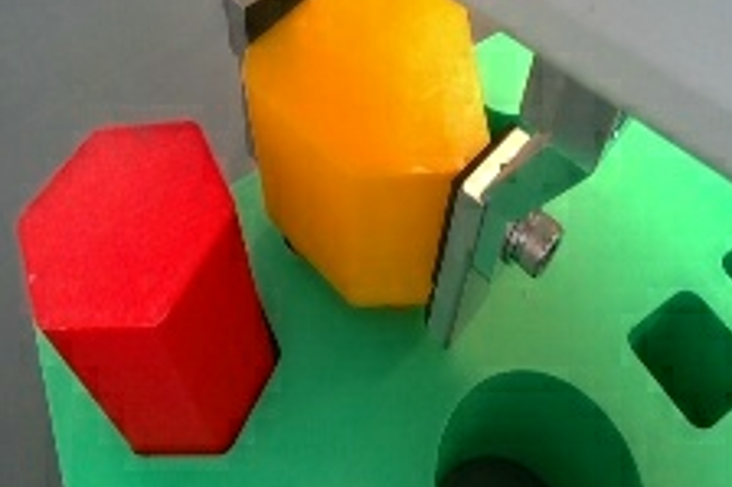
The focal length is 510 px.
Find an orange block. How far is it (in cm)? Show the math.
Position in the image: (367, 106)
Edge pixels: (260, 156), (482, 117)
Size in pixels = √((482 - 260)² + (156 - 117)²) = 225 px
Real size ≈ 5.9 cm
Depth = focal length × real size / size in pixels = 510 × 5.9 / 225 = 13.4 cm
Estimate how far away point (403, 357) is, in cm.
15.1
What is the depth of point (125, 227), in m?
0.11
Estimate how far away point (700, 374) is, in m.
0.16
